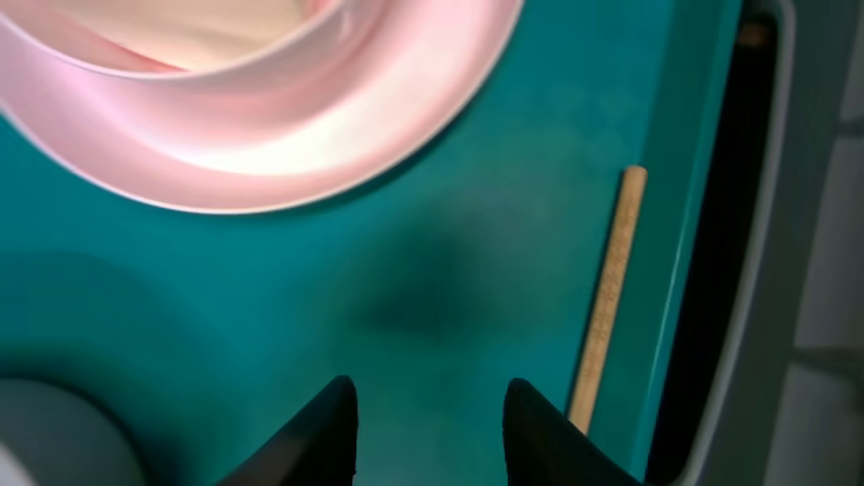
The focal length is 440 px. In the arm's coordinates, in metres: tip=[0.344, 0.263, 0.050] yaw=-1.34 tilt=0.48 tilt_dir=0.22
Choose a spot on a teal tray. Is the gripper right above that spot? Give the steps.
Teal tray: at (409, 285)
Where the gripper would land: (427, 352)
Offset right in the picture: about -0.006 m
Offset up in the picture: about 0.022 m
Picture right, in the arm's axes = (cos(yaw), sin(yaw)) = (cos(-1.34), sin(-1.34)) = (0.229, -0.973)
Picture up, in the arm's axes = (-sin(yaw), cos(yaw)) = (0.973, 0.229)
Move = offset right * picture right + offset up * picture up = -0.006 * (0.229, -0.973) + 0.022 * (0.973, 0.229) = (0.020, 0.011) m
New position = tip + move = (0.344, 0.263) + (0.020, 0.011) = (0.364, 0.274) m
Length of the move = sqrt(0.020^2 + 0.011^2) = 0.023 m
Lined up (within 0.02 m)? 0.023 >= 0.02, so no
